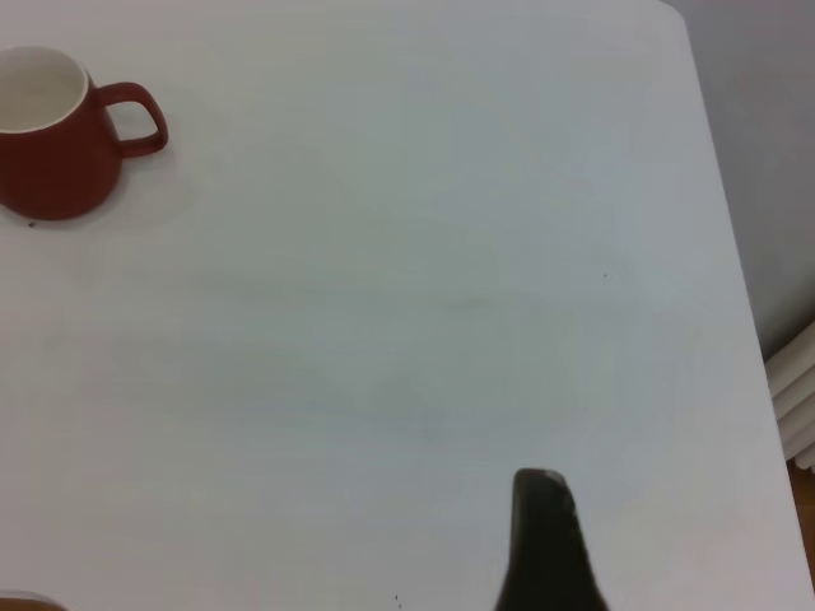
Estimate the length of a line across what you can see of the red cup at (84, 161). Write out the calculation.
Actual size: about 9.9 cm
Opposite edges: (84, 69), (84, 213)
Size in pixels = 213 - 69 = 144 px
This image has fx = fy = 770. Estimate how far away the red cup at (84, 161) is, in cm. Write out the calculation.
Depth = focal length * actual size / size in pixels = 770 * 9.9 / 144 = 52.9 cm
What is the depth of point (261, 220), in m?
0.562
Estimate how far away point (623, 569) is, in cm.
46.0
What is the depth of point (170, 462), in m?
0.466
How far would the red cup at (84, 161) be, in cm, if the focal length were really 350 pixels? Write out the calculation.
Depth = focal length * actual size / size in pixels = 350 * 9.9 / 144 = 24.1 cm
